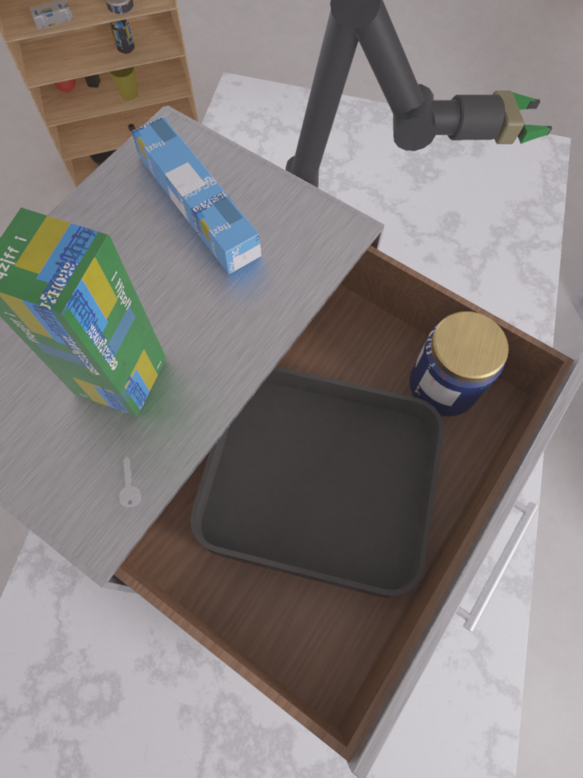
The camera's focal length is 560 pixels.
1. From where this photo was taken, how far away is the tray at (324, 484) (centimetres)? Return JSON.
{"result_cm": 65.3}
2. Depth-wise, which is further back, point (283, 724) or point (493, 339)? Return JSON.
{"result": "point (283, 724)"}
3. What distance separates point (174, 289) from the camera (centimetres)? Return JSON.
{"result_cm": 60.5}
4. How far off is the jar at (458, 362) from whoever took this picture (centimetres)? Return JSON.
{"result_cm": 58.8}
5. Please verify whether the lens is less than 26 centimetres from the box at (197, 195). Return JSON.
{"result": false}
6. Is point (357, 592) less than 39 centimetres out from the lens? Return JSON.
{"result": false}
7. What's the spatial distance between the jar at (458, 362) and the tray at (324, 484) (centimetres)? Return JSON.
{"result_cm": 20.5}
